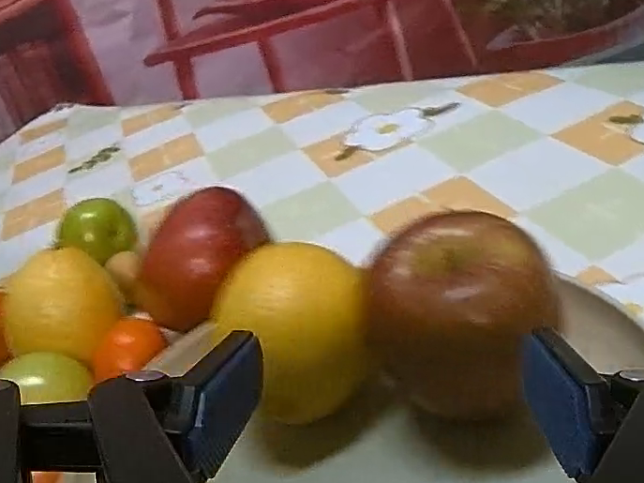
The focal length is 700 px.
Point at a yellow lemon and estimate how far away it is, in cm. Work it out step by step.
Pixel: (296, 294)
Opposite edges: (283, 243), (298, 424)
Apparent size = sqrt((298 - 283)^2 + (424 - 243)^2) = 182 px
Physical size ≈ 6.0 cm
Distance = focal length * physical size / apparent size = 700 * 6.0 / 182 = 23.1 cm
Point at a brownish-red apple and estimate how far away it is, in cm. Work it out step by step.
Pixel: (458, 286)
Opposite edges: (463, 211), (463, 418)
Apparent size = 418 - 211 = 207 px
Physical size ≈ 6.2 cm
Distance = focal length * physical size / apparent size = 700 * 6.2 / 207 = 21.0 cm
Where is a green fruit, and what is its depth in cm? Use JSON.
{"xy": [98, 227], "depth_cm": 34.0}
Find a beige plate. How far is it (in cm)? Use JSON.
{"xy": [380, 468], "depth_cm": 20.5}
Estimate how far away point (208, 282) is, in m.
0.258
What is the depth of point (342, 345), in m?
0.214
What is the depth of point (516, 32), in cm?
110.2
